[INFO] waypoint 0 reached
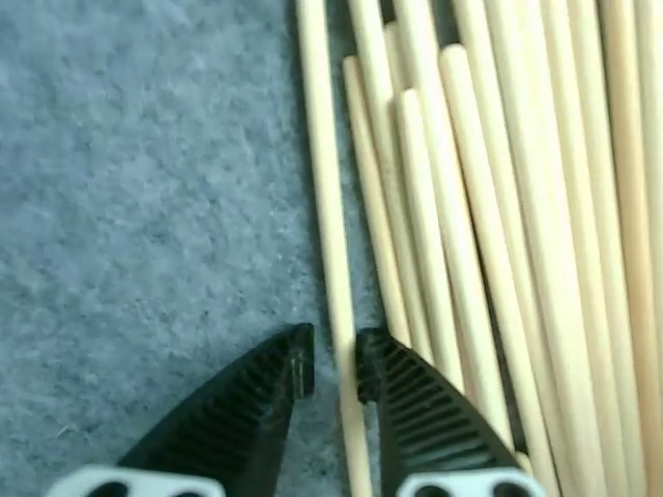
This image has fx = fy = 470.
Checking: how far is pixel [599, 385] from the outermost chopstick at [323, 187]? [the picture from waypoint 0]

approx. 83 mm

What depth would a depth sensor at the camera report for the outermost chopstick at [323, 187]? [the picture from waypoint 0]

approx. 102 mm

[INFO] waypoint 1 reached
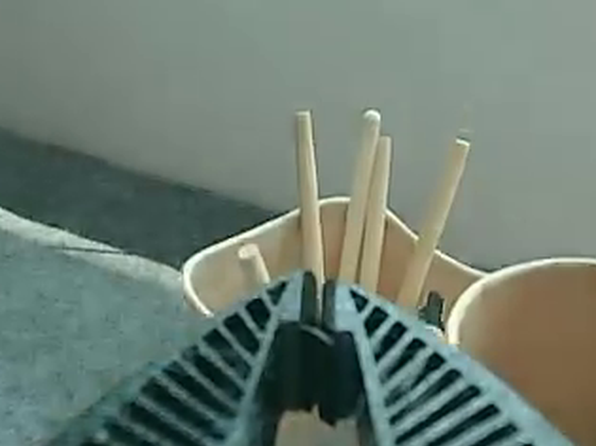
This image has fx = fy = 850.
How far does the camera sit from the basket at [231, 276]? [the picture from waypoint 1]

approx. 236 mm

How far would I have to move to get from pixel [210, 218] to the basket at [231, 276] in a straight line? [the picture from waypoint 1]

approx. 329 mm

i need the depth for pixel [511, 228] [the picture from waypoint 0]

approx. 105 mm

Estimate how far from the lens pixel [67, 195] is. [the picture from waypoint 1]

approx. 567 mm

